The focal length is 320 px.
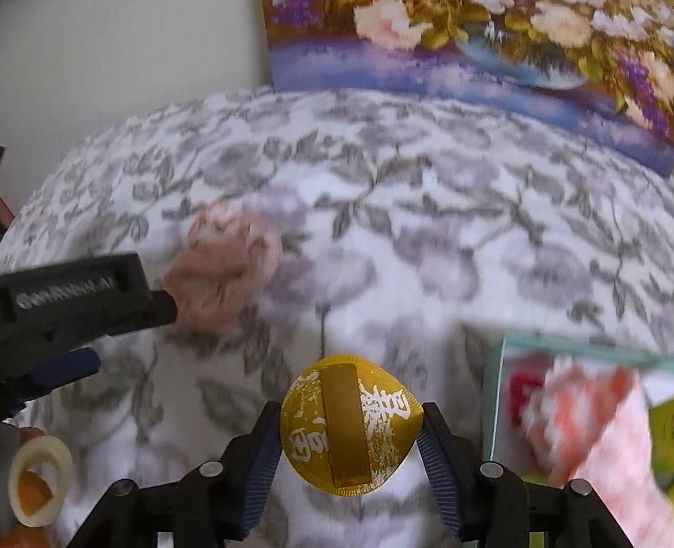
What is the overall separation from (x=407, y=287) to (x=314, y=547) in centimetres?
15.3

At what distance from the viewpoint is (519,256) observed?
0.631 feet

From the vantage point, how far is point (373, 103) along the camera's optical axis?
32.8 cm

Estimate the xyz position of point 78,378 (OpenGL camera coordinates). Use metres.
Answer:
(-0.166, -0.057, -0.144)

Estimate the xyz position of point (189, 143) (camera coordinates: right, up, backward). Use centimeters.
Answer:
(-17.2, 16.0, -32.6)

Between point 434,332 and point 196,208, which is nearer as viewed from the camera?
point 434,332

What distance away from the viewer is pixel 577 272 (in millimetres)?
182

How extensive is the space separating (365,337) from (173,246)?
0.527 ft

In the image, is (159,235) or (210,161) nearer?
(159,235)

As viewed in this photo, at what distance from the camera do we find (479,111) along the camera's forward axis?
0.314 m

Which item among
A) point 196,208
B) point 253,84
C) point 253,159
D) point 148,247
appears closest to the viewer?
point 148,247

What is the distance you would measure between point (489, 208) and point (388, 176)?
82 mm

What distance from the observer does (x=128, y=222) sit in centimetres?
25.9

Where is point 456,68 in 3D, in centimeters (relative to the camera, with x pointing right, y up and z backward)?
(13.5, 25.0, -30.1)

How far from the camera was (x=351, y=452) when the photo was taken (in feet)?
0.311

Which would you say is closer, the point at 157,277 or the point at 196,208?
the point at 157,277

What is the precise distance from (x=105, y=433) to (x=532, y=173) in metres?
0.396

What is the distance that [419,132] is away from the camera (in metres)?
0.284

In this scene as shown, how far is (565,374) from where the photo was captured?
0.113m

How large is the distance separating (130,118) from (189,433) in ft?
1.910

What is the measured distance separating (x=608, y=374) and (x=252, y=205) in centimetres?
24.3

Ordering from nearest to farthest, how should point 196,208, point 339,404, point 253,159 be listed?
point 339,404 < point 196,208 < point 253,159

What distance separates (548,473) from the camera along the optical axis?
3.65 inches
